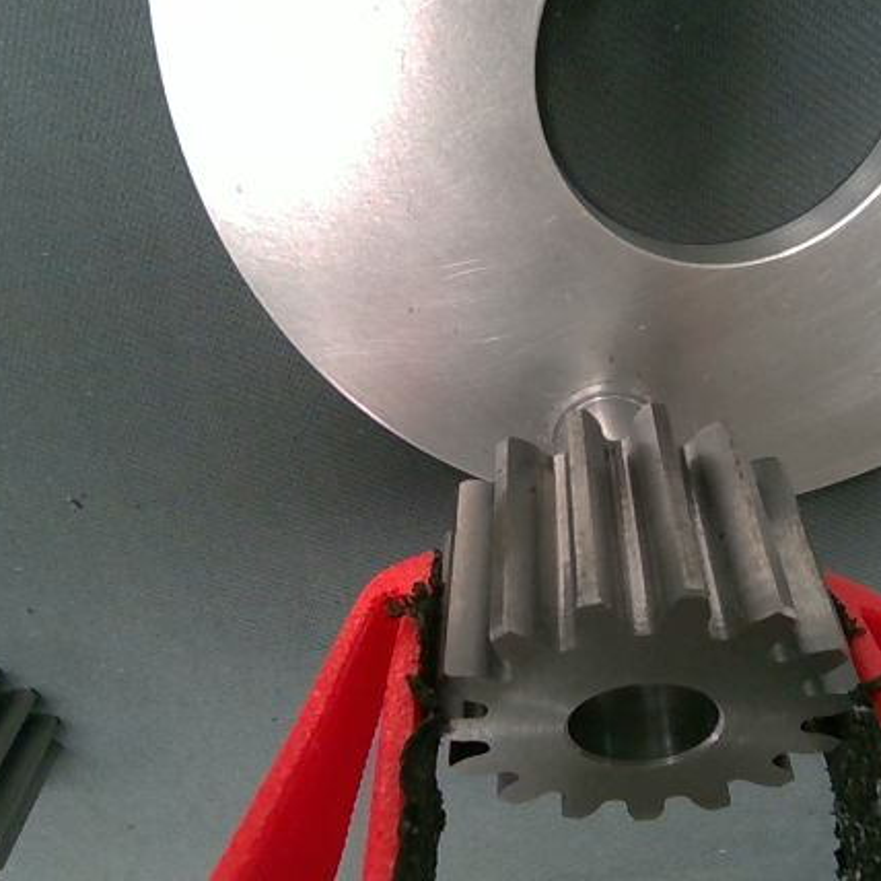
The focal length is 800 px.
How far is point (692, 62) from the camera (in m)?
0.099
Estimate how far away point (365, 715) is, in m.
0.075
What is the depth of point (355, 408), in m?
0.122
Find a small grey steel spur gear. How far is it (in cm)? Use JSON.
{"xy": [647, 645], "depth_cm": 7.2}
